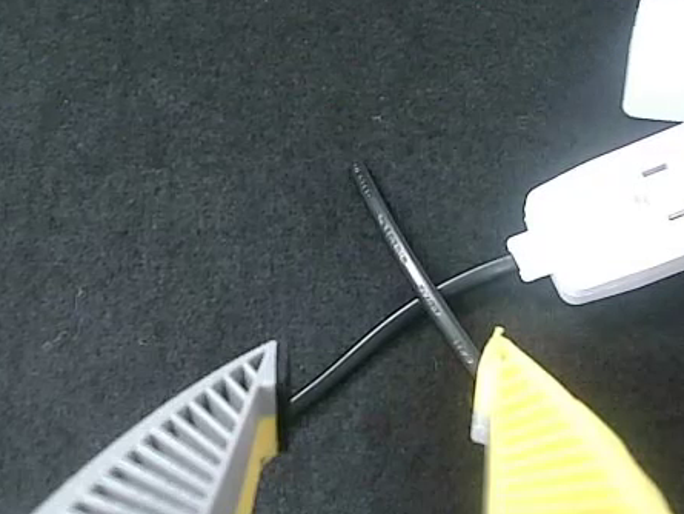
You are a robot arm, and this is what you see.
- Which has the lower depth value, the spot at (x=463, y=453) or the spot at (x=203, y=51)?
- The spot at (x=463, y=453).
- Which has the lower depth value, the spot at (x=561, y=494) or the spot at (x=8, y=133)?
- The spot at (x=561, y=494).
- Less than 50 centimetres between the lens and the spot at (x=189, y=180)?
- Yes.
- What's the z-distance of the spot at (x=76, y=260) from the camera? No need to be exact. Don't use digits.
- Twenty centimetres.
